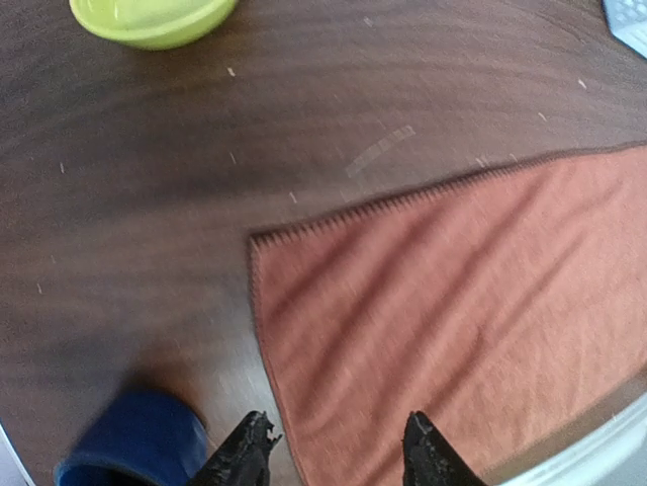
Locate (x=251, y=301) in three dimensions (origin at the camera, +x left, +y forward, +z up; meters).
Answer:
(0.051, 0.208, -0.030)

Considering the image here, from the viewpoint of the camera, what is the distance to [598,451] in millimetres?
324

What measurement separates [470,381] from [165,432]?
22.8cm

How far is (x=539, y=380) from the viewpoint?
0.268m

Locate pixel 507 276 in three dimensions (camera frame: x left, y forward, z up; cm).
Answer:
(-13.8, 24.2, -1.9)

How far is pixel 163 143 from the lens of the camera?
0.184 m

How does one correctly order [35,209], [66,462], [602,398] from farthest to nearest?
[602,398] → [35,209] → [66,462]

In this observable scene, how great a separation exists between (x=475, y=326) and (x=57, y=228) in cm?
31.0

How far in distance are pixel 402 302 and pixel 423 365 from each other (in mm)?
54

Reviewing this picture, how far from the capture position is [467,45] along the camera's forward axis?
211mm

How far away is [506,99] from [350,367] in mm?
233

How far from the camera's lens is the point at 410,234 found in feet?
0.727

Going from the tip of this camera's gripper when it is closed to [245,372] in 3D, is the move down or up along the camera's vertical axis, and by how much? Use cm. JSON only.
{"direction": "down", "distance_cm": 2.7}

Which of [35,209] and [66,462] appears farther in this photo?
[35,209]

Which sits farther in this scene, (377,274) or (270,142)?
(377,274)

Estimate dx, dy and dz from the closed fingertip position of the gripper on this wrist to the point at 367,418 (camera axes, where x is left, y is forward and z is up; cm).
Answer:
(-2.6, 14.3, -7.2)

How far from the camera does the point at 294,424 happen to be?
226 millimetres

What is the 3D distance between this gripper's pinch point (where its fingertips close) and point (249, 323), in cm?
12.9

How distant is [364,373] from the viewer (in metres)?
0.230

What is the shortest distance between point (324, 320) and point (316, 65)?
0.542ft

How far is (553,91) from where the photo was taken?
230 millimetres

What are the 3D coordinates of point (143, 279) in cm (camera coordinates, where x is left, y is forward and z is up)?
(12.0, 19.3, -1.7)

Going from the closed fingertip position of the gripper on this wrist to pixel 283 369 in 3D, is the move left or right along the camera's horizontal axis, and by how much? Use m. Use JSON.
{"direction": "left", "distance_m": 0.034}

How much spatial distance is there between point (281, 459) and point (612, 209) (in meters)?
0.381

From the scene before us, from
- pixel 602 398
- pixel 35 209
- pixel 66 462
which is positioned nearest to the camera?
pixel 66 462

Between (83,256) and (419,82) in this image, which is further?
(419,82)

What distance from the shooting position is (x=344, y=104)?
0.662ft
